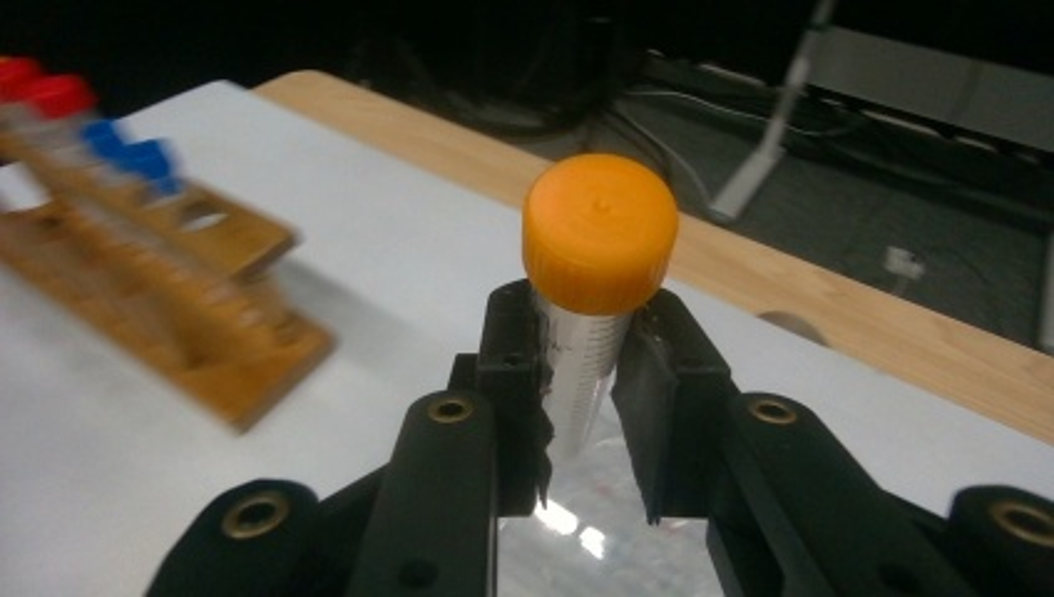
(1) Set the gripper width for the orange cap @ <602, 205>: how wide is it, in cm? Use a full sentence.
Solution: To grasp the orange cap @ <602, 205>, the gripper must open about 2.0 centimetres.
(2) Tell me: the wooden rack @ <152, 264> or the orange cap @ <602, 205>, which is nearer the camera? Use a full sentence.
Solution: Of the two, the wooden rack @ <152, 264> and the orange cap @ <602, 205>, the one nearest the camera is the orange cap.
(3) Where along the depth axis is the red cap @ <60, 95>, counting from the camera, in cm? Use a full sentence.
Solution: The distance from the camera to the red cap @ <60, 95> is 23.2 centimetres.
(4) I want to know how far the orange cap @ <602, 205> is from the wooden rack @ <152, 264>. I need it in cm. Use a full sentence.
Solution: As the crow flies, the orange cap @ <602, 205> to the wooden rack @ <152, 264> is 34.4 centimetres.
